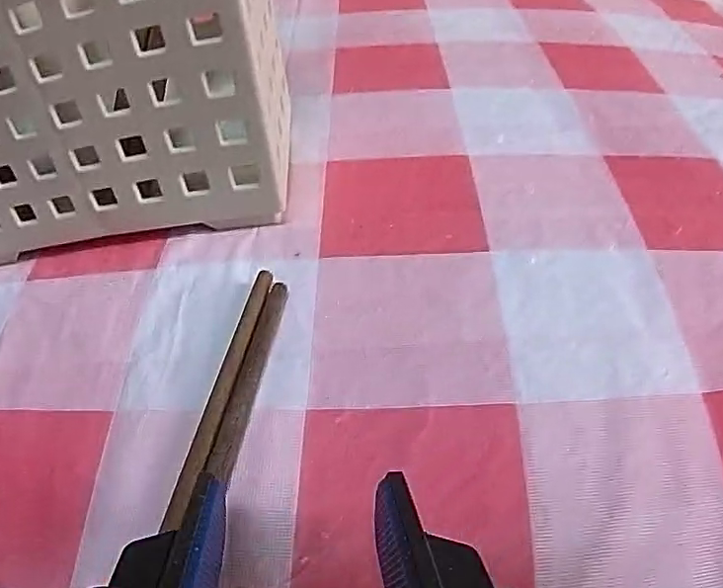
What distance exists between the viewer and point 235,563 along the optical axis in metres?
0.130

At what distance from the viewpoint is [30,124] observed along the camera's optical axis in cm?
17.2

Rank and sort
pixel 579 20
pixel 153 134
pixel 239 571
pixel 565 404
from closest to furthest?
pixel 239 571, pixel 565 404, pixel 153 134, pixel 579 20

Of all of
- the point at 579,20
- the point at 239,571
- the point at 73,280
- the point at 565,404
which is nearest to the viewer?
the point at 239,571

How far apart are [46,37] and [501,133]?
177 millimetres

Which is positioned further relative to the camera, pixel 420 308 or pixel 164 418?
pixel 420 308

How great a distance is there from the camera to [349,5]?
0.370 m

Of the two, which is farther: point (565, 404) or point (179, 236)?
point (179, 236)

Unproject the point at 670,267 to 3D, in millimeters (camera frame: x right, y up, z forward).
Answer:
(104, 11, 187)

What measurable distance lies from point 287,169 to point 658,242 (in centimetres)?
14.2

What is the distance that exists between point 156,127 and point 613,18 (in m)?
0.309

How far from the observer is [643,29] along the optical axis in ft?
1.085

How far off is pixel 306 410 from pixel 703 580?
113 millimetres

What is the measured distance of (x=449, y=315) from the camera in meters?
0.179

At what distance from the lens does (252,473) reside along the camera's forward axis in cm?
14.7

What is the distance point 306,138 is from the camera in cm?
25.3

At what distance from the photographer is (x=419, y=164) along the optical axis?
234mm

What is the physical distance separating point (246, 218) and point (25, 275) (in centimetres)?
9.0

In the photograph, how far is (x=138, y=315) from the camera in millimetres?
189

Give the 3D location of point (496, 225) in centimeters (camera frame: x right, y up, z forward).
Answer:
(4.6, 2.4, 20.6)

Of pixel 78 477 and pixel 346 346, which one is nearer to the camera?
pixel 78 477

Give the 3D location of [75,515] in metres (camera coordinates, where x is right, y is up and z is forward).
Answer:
(-0.075, -0.058, 0.141)

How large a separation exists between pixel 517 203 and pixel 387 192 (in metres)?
0.047
